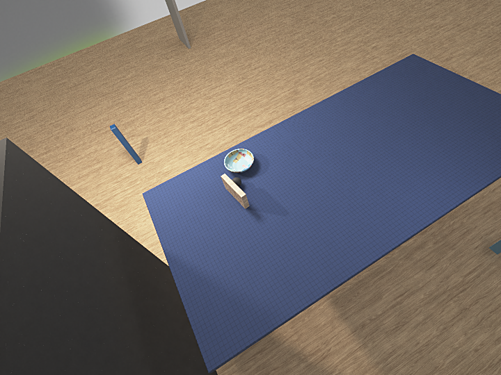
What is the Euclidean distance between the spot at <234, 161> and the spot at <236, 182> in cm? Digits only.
13.9

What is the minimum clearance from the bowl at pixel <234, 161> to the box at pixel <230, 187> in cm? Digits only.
4.7

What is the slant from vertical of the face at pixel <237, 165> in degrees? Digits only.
89

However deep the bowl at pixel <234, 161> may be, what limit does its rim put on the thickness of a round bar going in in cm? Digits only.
11.8

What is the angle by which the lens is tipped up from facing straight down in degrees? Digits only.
36

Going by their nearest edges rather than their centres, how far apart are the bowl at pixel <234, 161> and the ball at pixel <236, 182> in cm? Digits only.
2.3

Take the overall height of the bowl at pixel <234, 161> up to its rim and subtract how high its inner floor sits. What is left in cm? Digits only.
2.9

